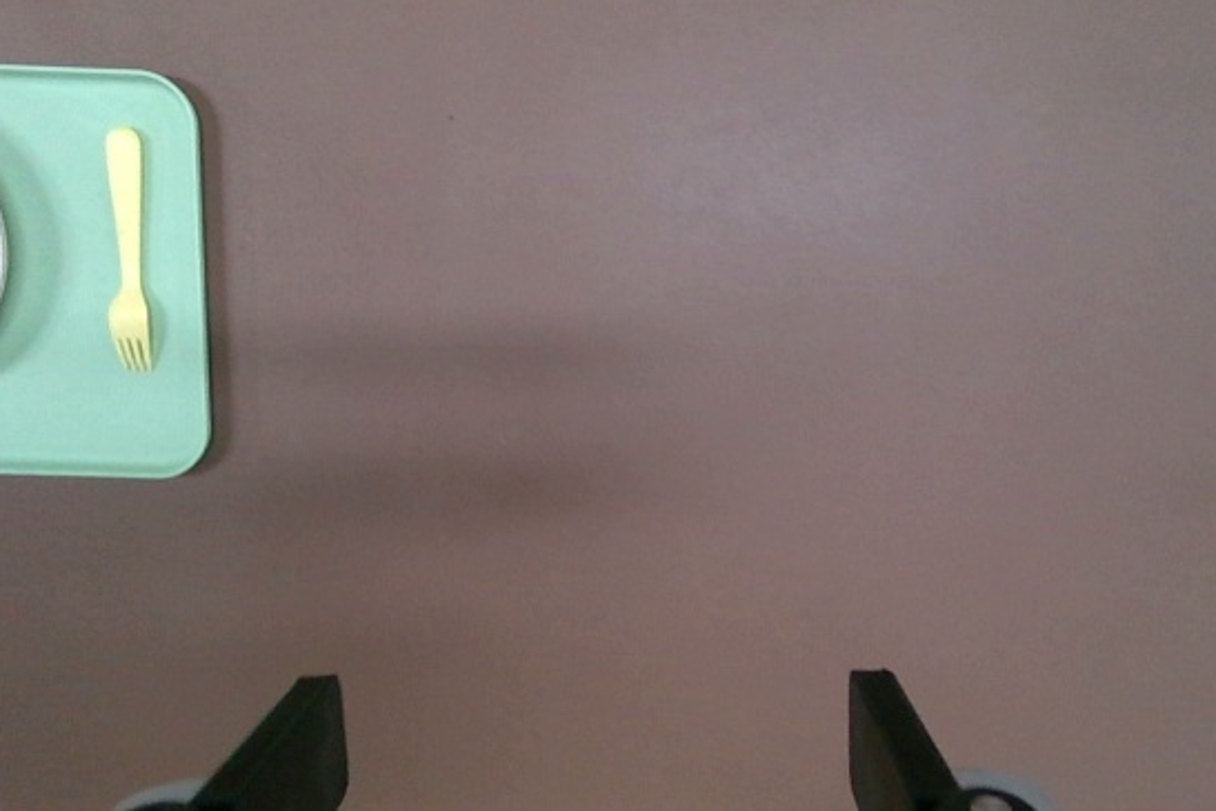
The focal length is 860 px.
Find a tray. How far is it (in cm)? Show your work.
Pixel: (38, 401)
Opposite edges: (74, 69), (74, 474)
Apparent size = 474 - 69 = 405 px
Physical size ≈ 26.8 cm
Depth = focal length × physical size / apparent size = 860 × 26.8 / 405 = 56.9 cm
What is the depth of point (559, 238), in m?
0.567
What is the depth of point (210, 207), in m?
0.561
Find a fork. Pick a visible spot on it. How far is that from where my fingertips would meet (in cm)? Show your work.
Where the fingertips would meet: pixel (598, 685), depth ≈ 16.4 cm
Fork: pixel (127, 314), depth ≈ 55.8 cm
Forward = object depth - fingertip depth = 55.8 - 16.4 = 39.4 cm
Right of the fingertips ≈ -33.4 cm
Down from the fingertips ≈ -9.8 cm
Straight-line distance = √(forward² + right² + down²) = √(39.4² + (-33.4)² + (-9.8)²) = 52.6 cm
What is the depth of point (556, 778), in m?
0.628
